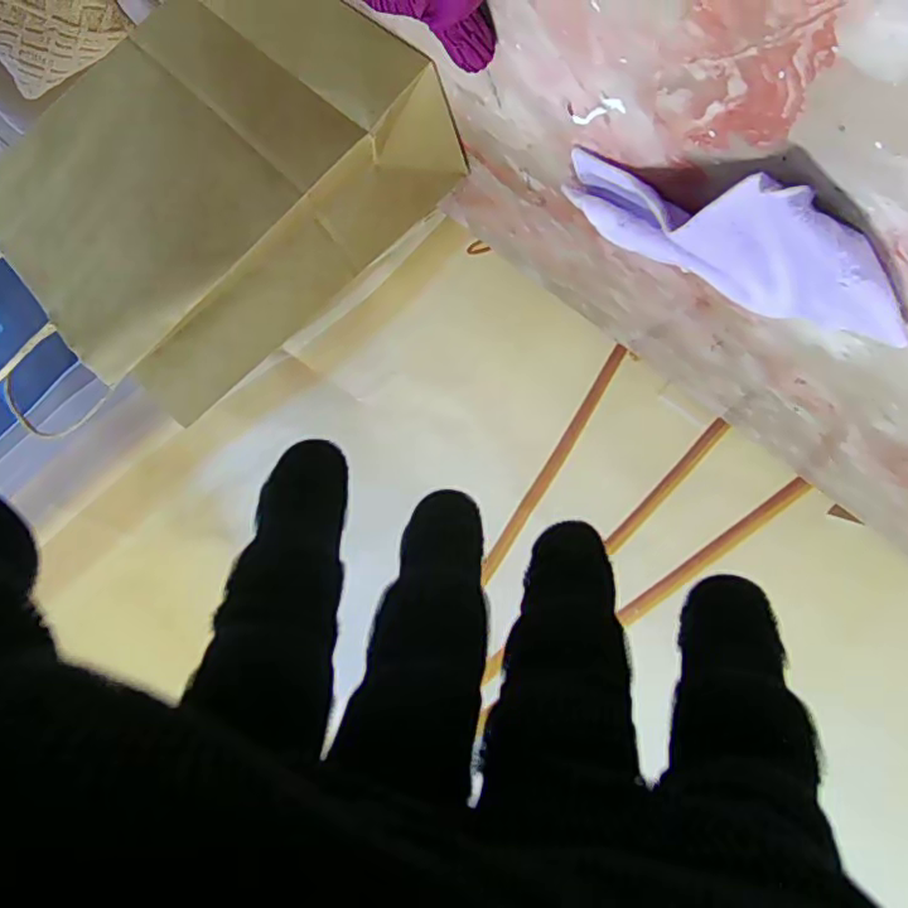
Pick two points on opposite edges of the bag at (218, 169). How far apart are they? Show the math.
Physical span ≈ 23.3 cm
Edges: (112, 51), (335, 300)
Span in pixels = √((335 - 112)² + (300 - 51)²) = 334 px
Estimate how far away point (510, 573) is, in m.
0.54
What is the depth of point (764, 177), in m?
0.24
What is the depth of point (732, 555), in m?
0.48
